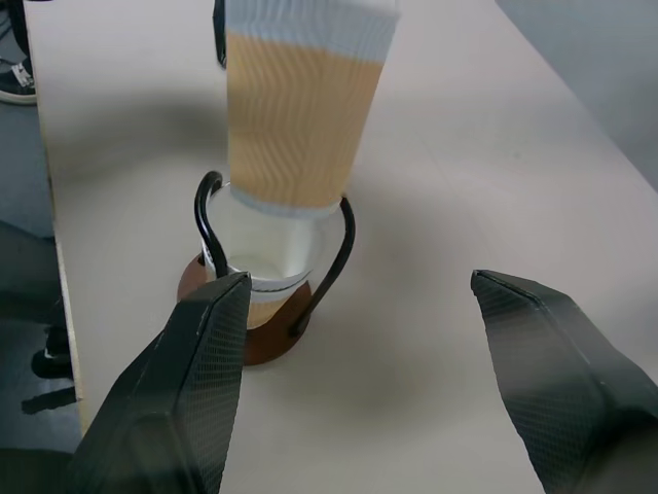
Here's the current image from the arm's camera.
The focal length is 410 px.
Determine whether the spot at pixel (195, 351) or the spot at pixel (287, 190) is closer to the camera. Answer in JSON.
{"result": "spot at pixel (195, 351)"}
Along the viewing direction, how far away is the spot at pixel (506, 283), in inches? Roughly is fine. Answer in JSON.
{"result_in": 3}
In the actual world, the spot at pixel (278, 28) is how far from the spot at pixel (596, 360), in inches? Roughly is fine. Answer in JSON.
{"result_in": 5}
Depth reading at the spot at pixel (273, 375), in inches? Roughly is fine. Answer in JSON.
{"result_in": 11}
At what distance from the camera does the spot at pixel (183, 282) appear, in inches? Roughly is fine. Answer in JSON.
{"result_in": 12}
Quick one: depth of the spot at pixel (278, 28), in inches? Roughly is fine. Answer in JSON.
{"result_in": 5}
